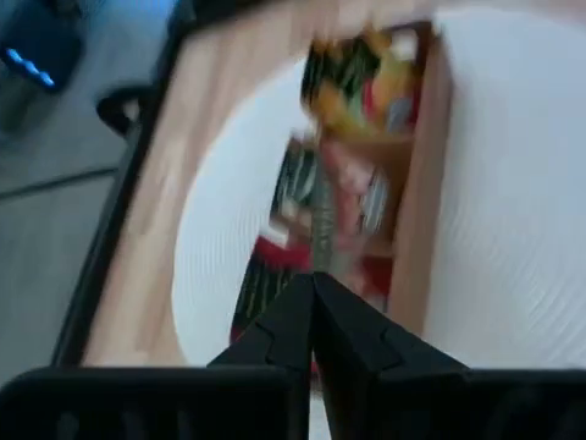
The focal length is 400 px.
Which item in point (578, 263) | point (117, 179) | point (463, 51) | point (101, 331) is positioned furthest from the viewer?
point (117, 179)

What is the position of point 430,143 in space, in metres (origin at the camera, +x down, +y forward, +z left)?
(-0.046, 0.244, -0.083)

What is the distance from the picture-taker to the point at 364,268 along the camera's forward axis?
228 mm

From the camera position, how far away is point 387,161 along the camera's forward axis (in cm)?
25.9

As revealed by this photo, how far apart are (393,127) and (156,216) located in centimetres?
26.7

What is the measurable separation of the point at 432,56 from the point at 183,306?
0.272 m

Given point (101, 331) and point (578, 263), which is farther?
point (101, 331)

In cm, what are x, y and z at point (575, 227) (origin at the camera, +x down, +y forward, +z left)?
(0.4, 22.4, -15.7)

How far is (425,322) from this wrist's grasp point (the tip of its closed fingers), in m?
0.157

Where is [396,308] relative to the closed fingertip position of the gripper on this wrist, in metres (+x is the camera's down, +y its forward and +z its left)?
(0.025, 0.093, -0.047)

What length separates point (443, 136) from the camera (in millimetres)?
273

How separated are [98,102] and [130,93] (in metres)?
0.054

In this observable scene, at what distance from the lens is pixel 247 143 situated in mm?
389

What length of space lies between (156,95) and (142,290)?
0.258 m

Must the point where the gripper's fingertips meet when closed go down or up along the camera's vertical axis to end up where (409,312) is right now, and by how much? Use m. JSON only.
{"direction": "down", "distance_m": 0.030}

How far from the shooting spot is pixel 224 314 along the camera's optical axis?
1.038 ft

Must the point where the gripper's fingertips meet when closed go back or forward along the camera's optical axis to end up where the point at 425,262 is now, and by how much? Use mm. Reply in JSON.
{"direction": "forward", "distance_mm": 133}

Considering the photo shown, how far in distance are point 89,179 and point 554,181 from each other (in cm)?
238.0

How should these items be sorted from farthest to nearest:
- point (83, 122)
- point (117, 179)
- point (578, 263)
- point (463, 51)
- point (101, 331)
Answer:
1. point (83, 122)
2. point (117, 179)
3. point (101, 331)
4. point (463, 51)
5. point (578, 263)

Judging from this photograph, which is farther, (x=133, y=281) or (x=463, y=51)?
(x=133, y=281)

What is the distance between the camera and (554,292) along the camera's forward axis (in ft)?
0.709

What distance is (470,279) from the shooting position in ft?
0.785

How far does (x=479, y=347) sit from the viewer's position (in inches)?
8.76

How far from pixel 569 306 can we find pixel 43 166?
2.988 metres

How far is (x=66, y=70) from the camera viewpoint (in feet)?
9.403

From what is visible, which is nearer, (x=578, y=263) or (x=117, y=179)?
(x=578, y=263)

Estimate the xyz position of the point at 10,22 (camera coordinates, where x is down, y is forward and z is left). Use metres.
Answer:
(-1.323, 2.559, 1.897)
